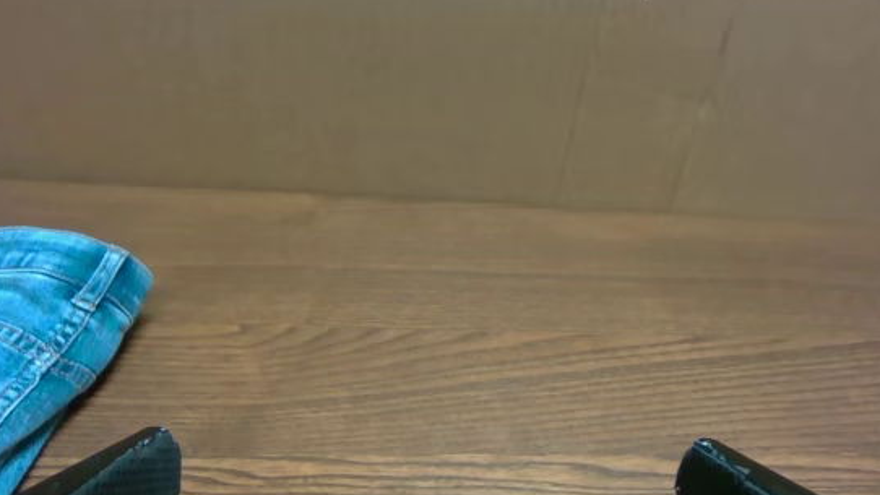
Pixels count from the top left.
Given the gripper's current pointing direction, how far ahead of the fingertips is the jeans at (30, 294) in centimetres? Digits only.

19.9

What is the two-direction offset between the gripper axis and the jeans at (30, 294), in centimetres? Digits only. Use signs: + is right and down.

-23.7, 7.5

